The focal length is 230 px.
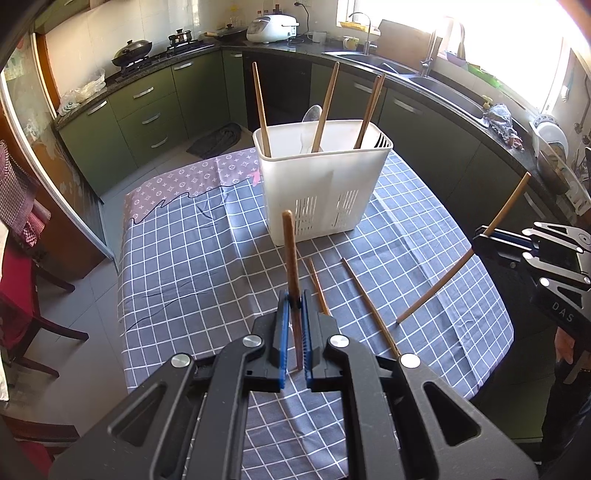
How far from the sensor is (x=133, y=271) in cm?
29.4

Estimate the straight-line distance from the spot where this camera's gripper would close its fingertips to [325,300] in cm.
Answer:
16.4

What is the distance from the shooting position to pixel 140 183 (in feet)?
4.671

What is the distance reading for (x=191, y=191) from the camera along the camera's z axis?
387mm

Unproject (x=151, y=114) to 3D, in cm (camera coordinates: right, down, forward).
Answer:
(-98.8, -88.7, 117.2)

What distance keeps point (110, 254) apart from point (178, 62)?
4.327 ft

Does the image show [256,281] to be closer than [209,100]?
Yes

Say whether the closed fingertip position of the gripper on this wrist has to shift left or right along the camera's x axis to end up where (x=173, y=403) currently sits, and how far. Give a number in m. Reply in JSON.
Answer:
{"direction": "left", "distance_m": 0.035}

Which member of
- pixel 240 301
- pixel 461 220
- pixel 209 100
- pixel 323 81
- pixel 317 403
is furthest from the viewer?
pixel 209 100

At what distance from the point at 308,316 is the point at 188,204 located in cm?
34.8

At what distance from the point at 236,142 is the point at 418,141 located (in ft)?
4.512

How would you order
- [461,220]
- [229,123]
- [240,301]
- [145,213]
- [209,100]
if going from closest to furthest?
[240,301] → [145,213] → [461,220] → [209,100] → [229,123]

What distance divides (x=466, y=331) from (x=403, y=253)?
16.9 centimetres

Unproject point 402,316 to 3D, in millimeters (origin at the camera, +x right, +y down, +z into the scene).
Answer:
(141, 96, 260)

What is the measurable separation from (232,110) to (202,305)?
1.817m

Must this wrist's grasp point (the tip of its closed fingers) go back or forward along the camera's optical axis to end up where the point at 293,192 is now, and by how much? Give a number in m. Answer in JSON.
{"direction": "forward", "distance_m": 0.104}

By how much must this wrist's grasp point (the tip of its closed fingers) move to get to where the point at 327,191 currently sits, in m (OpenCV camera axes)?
(0.038, -0.091, 0.116)

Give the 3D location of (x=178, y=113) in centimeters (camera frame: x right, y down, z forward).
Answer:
(-84.6, -95.2, 132.9)

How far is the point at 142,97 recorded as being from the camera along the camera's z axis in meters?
1.021

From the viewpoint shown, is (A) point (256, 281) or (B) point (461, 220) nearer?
(A) point (256, 281)

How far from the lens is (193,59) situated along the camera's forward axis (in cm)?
107.1

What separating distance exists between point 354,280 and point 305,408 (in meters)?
0.181

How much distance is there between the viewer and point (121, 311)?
10.40 inches

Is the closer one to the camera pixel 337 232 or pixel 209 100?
pixel 337 232

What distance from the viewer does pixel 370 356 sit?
70mm

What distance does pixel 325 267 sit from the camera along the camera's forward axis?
311 mm

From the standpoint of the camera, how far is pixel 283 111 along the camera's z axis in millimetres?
1204
